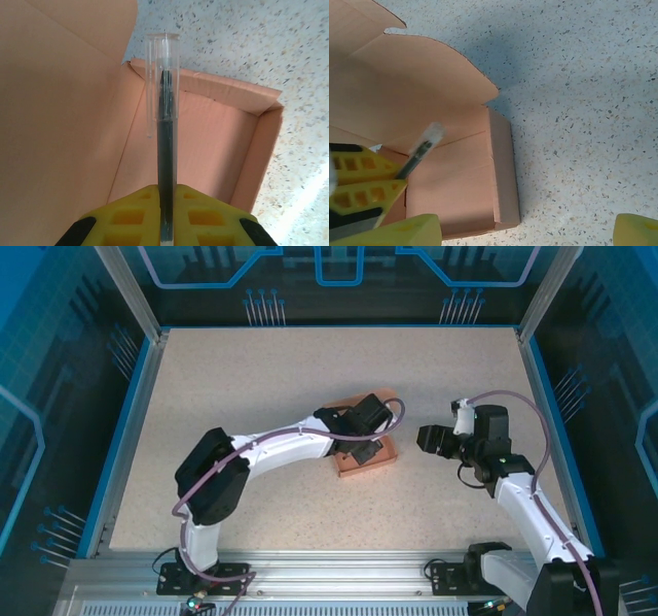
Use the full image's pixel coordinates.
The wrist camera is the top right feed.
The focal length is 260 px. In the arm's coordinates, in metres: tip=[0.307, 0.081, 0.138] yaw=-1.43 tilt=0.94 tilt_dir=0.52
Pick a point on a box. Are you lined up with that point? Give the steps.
Box: at (460, 174)
Where the gripper would land if lowered vertically: (601, 231)
Error right in the picture ≈ -0.139 m
Error up in the picture ≈ 0.058 m
Picture right, in the arm's axes = (cos(yaw), sin(yaw)) = (cos(-1.43), sin(-1.43)) = (0.140, -0.990)
Picture up, in the arm's axes = (-sin(yaw), cos(yaw)) = (0.990, 0.140)
Move = error right · picture right + error up · picture up = -0.139 · (0.140, -0.990) + 0.058 · (0.990, 0.140) = (0.038, 0.146) m
Goal = tip + move = (0.307, 0.081) + (0.038, 0.146) = (0.345, 0.227) m
Distance to move = √(0.038² + 0.146²) = 0.151 m
Lined up (within 0.02 m)? 0.151 ≥ 0.02, so no
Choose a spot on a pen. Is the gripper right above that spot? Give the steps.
Pen: at (421, 147)
Where the gripper would land if lowered vertically: (601, 231)
Error right in the picture ≈ -0.112 m
Error up in the picture ≈ 0.060 m
Picture right, in the arm's axes = (cos(yaw), sin(yaw)) = (cos(-1.43), sin(-1.43)) = (0.140, -0.990)
Picture up, in the arm's axes = (-sin(yaw), cos(yaw)) = (0.990, 0.140)
Move = error right · picture right + error up · picture up = -0.112 · (0.140, -0.990) + 0.060 · (0.990, 0.140) = (0.044, 0.119) m
Goal = tip + move = (0.307, 0.081) + (0.044, 0.119) = (0.351, 0.200) m
Distance to move = √(0.044² + 0.119²) = 0.127 m
Lined up (within 0.02 m)? 0.127 ≥ 0.02, so no
